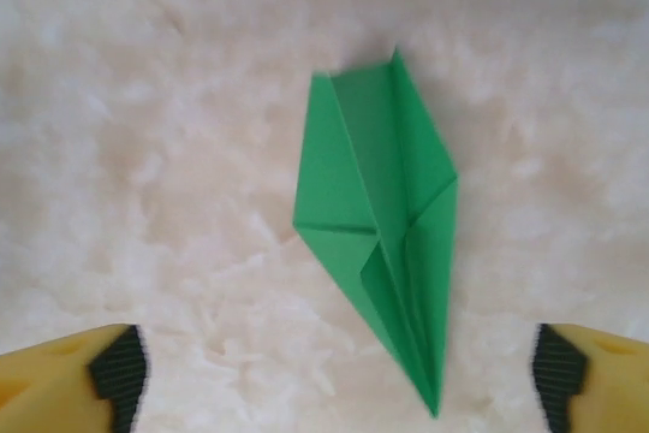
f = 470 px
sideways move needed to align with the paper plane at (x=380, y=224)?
22 mm right
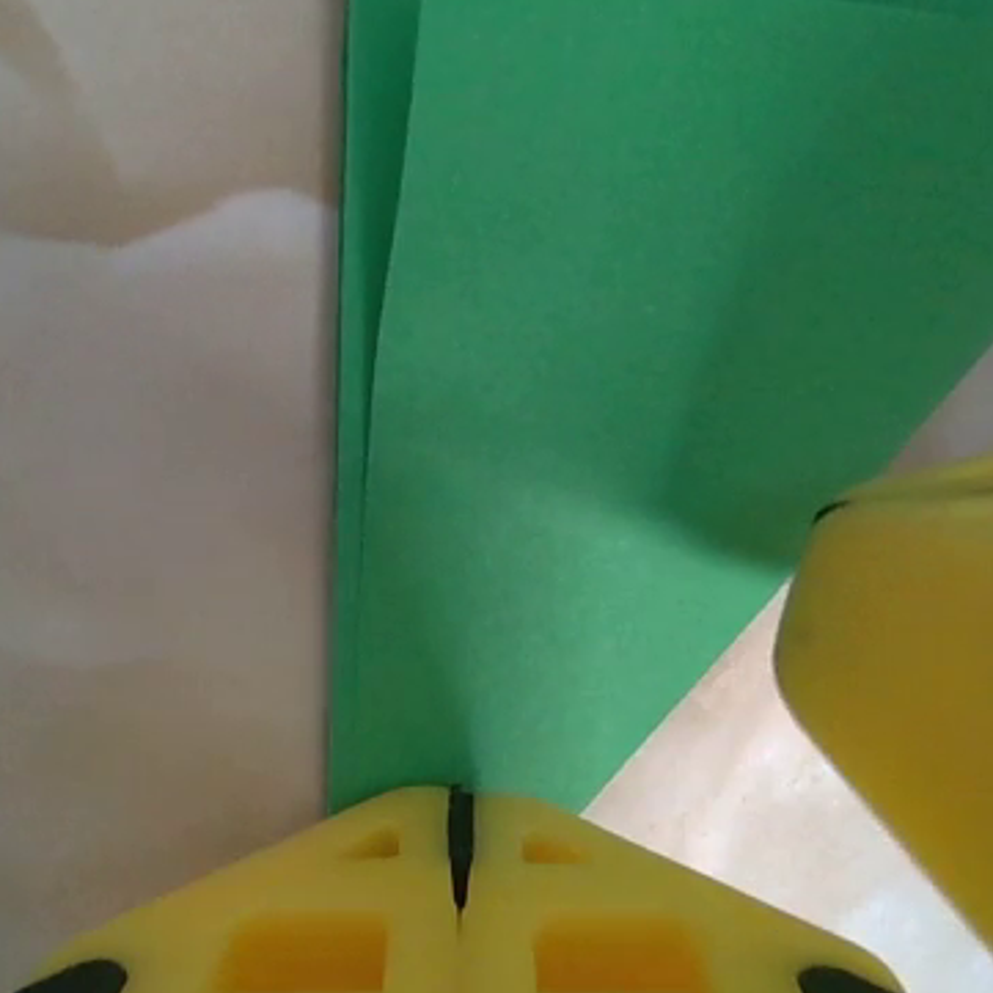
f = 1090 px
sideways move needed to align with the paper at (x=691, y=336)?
19 mm right
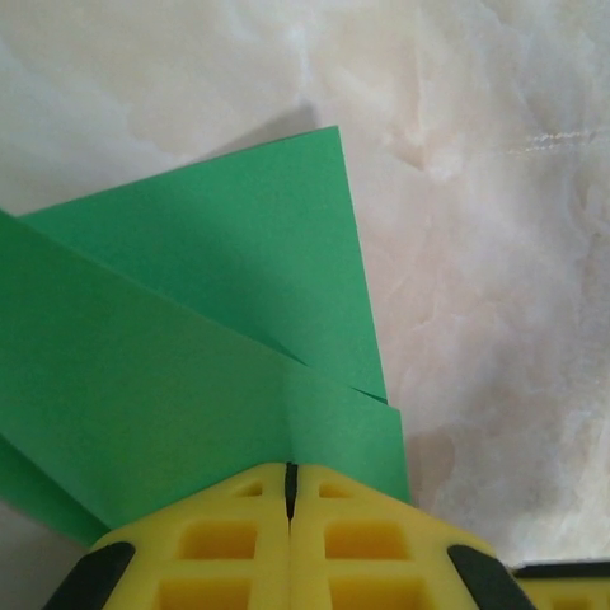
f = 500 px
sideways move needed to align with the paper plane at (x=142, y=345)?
21 mm left
